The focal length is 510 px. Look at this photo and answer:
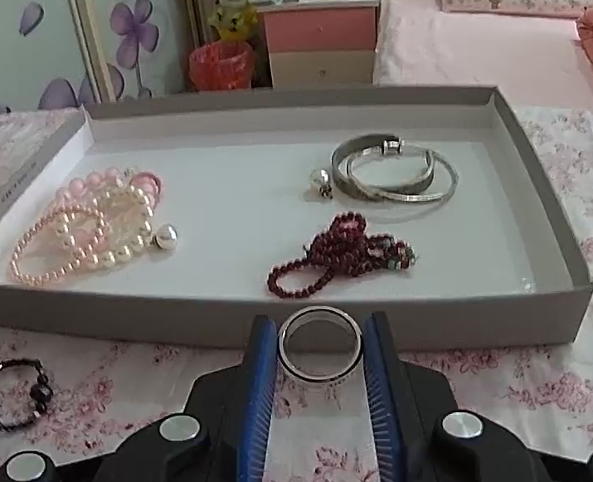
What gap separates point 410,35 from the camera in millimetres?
1400

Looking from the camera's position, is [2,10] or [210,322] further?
[2,10]

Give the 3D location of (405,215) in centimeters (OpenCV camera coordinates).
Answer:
(6.1, -1.4, 28.3)

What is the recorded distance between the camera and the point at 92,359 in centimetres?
22.6

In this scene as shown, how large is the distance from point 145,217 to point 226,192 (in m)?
0.058

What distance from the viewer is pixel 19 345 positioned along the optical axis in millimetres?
235

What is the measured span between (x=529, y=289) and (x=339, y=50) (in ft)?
5.938

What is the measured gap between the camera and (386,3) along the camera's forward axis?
5.553 feet

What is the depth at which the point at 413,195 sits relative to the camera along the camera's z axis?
29.6 centimetres

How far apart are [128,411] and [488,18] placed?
5.383 ft

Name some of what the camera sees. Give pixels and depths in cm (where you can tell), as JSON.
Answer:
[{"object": "silver bangles", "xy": [393, 173]}, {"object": "dark red beads", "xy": [343, 256], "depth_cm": 25.0}, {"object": "silver ring", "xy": [320, 341]}]

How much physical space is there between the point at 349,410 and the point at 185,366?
0.075m

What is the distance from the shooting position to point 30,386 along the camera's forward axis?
215 mm

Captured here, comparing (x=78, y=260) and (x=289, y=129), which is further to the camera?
(x=289, y=129)

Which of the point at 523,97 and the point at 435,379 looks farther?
the point at 523,97

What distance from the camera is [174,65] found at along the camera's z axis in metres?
2.083

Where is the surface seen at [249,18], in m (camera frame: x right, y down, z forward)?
(-0.202, -0.909, 1.962)

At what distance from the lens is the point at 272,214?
0.975 ft
